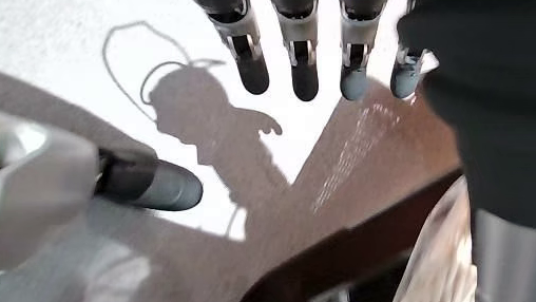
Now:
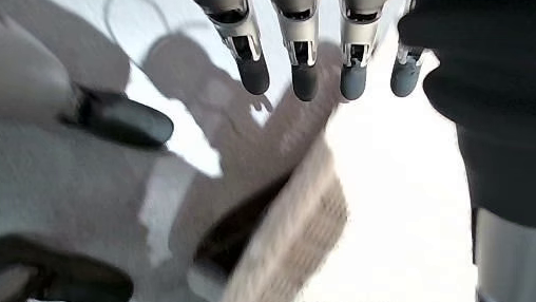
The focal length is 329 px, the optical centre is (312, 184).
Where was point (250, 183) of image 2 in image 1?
[286, 243]
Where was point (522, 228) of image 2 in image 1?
on the gripper
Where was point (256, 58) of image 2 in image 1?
on the gripper
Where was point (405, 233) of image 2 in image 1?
out of view
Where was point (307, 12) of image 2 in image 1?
on the gripper
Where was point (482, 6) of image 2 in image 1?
on the gripper
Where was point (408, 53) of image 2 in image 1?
on the gripper
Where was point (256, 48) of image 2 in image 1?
on the gripper
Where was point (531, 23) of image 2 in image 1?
on the gripper
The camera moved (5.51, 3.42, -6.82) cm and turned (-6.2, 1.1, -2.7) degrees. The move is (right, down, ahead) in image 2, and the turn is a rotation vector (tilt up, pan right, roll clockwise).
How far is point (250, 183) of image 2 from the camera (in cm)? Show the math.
In image 1: (286, 243)
Lens distortion: small
With the camera's turn undone = (286, 243) rotated by (6.2, -1.1, 2.7) degrees = (278, 205)
Disparity in x = 278 - 250 = 28 px
Pixels from centre = 278 - 312 = -34 px
Depth = (focal length · move right - pixels from centre · move ahead) / disparity = (329 · 5.51 - (-34) · (-6.82)) / 28 = (1812.79 - 231.88) / 28 = 1580.91 / 28 = 56.5 cm
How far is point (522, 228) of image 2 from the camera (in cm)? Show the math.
In image 1: it moves with the camera, so can't triangulate
Estimated depth ≈ 6.5 cm
